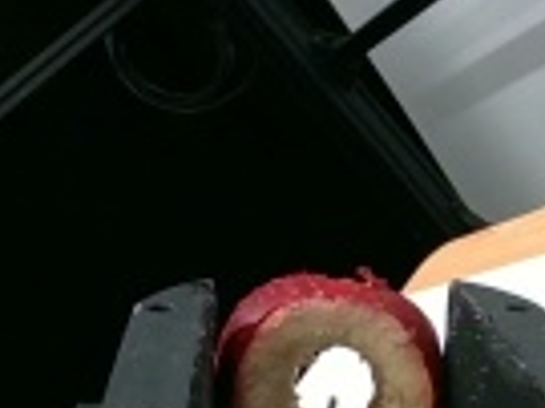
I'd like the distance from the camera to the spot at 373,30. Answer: 165.3 centimetres.
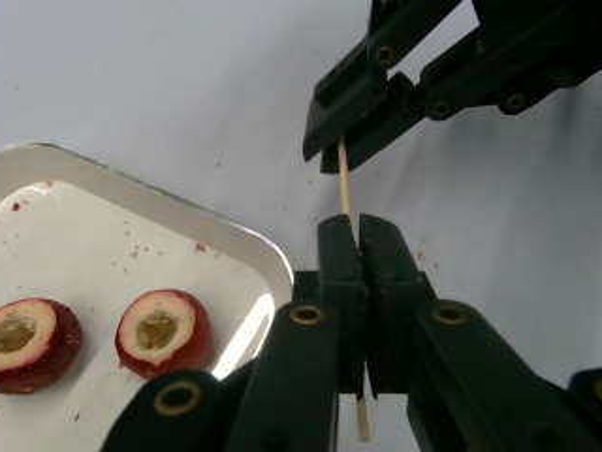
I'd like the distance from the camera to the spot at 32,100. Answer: 21.3 centimetres.
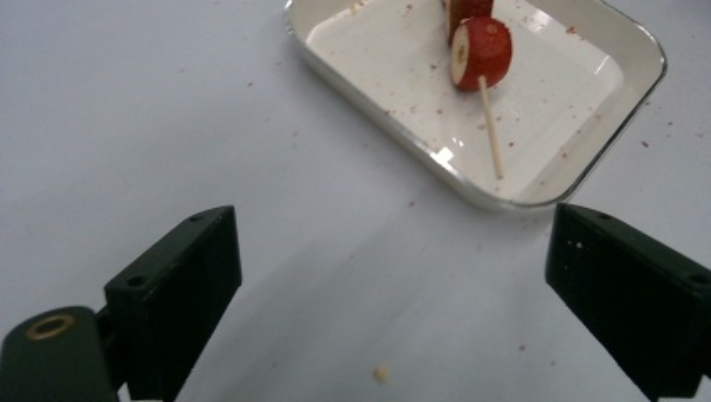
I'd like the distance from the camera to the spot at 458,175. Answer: 13.4 centimetres.
